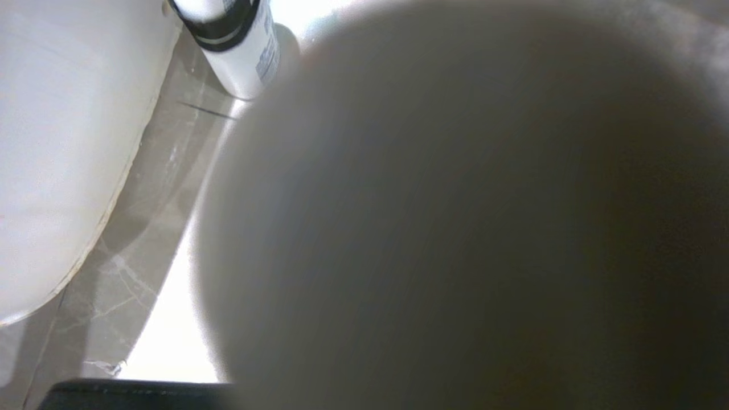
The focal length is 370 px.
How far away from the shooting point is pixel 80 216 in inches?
15.65

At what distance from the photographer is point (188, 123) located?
45.0cm

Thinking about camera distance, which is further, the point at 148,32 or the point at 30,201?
the point at 148,32

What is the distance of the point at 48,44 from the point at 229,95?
0.178 m

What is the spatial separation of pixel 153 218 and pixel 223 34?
24.5 cm

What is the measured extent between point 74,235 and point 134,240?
0.056 meters

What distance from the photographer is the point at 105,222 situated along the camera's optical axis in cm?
42.9

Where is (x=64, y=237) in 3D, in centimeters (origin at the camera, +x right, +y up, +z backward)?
(-32.3, -3.7, -39.2)

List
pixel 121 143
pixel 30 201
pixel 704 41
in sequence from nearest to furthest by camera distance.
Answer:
pixel 30 201 < pixel 121 143 < pixel 704 41

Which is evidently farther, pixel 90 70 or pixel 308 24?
pixel 308 24

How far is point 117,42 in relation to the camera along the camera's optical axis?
0.378 metres

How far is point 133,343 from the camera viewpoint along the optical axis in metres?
0.428

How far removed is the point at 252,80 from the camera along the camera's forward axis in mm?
407

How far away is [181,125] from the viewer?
448 millimetres

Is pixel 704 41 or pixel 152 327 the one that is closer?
pixel 152 327

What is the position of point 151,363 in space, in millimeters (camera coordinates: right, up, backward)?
(-252, -188, -429)

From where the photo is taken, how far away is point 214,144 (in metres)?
0.451

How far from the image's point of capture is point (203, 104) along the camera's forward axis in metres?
0.454

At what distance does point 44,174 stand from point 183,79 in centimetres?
18.6

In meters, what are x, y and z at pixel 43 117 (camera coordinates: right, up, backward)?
(-0.283, 0.076, -0.321)

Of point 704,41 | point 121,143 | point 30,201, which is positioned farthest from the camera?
point 704,41

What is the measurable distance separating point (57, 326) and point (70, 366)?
4.9cm

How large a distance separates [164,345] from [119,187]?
194mm
